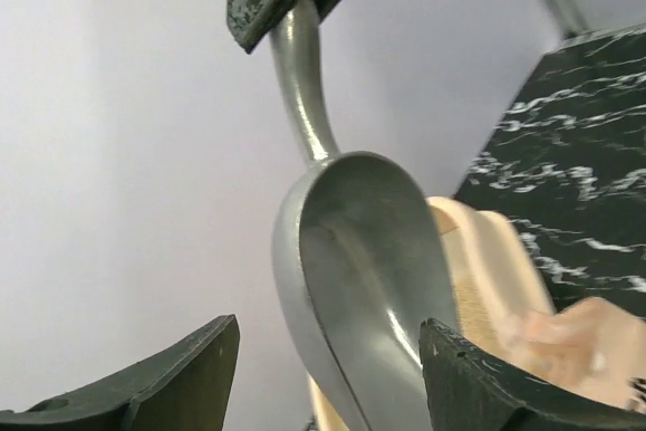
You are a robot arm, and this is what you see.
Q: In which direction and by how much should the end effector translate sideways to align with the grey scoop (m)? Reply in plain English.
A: For the grey scoop: 0.014 m to the right.
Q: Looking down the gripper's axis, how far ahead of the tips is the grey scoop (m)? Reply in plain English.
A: 0.058 m or so.
